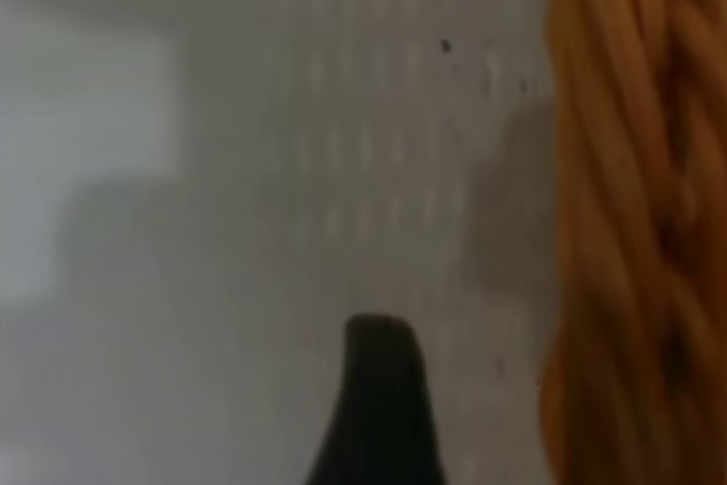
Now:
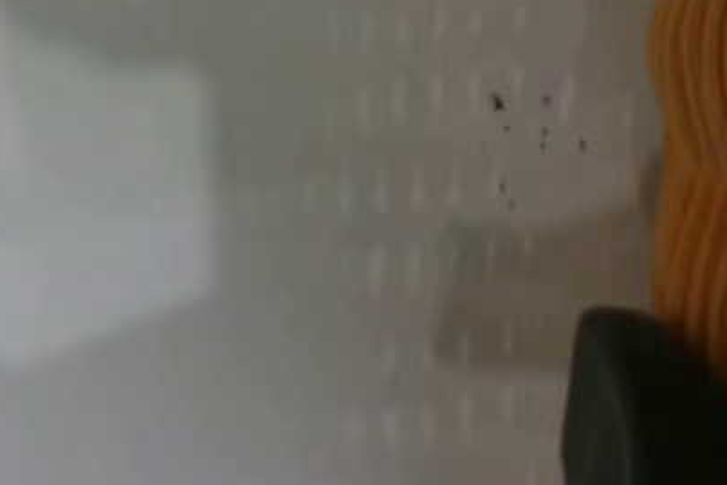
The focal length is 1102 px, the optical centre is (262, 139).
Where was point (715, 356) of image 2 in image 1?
on the gripper
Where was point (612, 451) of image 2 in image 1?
on the gripper
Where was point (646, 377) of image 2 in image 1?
on the gripper
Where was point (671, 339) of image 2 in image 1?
on the gripper
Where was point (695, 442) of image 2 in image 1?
on the gripper
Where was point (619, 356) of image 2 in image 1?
on the gripper
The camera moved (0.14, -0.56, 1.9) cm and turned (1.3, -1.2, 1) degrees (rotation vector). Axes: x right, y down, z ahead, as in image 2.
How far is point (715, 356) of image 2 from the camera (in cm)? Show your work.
Match in image 1: it moves with the camera, so can't triangulate
Depth by eye ~ 11.2 cm
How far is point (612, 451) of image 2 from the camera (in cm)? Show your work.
Match in image 1: it moves with the camera, so can't triangulate
Depth by eye ~ 10.4 cm
